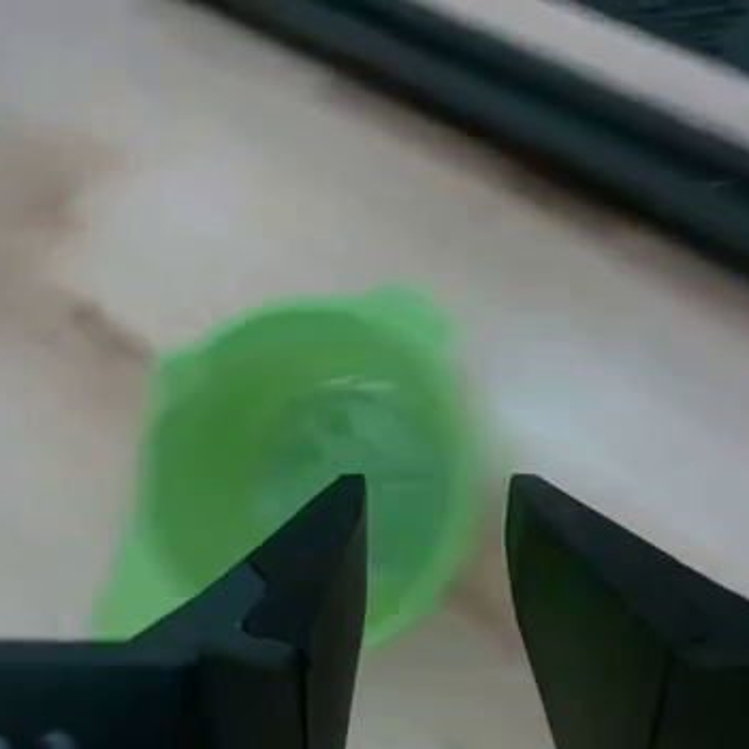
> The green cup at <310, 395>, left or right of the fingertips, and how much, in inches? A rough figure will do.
left: 1 inch
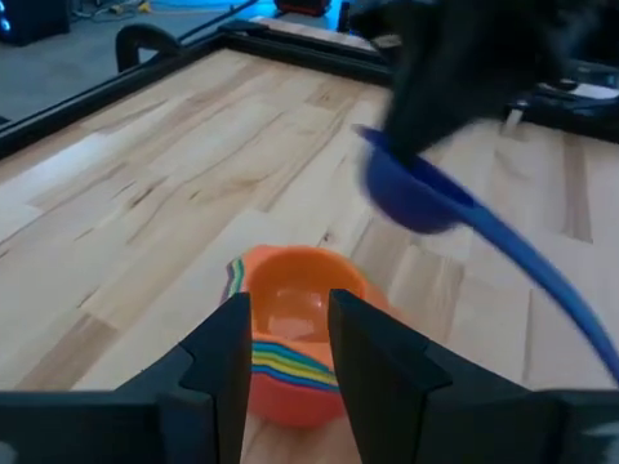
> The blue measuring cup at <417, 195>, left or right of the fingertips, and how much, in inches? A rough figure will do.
right: 2 inches
